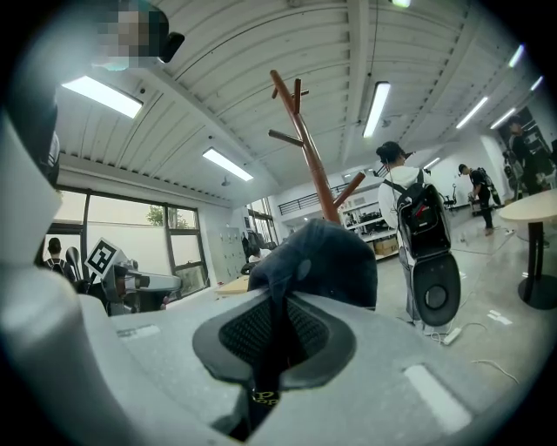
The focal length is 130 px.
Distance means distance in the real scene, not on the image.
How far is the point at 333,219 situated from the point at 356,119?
2.598m

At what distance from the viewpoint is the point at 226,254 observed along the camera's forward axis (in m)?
3.144

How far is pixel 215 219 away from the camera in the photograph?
12.177ft

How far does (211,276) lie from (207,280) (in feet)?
0.624

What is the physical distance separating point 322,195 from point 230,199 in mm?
4510

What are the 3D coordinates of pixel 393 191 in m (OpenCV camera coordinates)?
(0.779, -0.226, 0.731)

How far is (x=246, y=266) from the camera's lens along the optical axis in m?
1.819

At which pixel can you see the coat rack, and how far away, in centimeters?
(305, 145), 28.5 centimeters

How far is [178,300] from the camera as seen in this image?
216.7 centimetres

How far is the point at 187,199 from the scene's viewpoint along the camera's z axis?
2948 millimetres

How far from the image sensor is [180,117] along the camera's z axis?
1.180m

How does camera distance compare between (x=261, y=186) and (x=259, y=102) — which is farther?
(x=261, y=186)

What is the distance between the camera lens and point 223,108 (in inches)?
51.67

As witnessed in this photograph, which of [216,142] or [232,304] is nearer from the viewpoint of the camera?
[232,304]

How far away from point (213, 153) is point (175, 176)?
4.574 ft

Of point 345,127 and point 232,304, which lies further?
point 345,127

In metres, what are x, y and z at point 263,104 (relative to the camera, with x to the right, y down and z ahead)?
(-0.237, -1.623, 1.432)

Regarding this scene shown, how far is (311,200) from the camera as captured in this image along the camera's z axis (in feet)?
17.959

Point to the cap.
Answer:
[329,257]
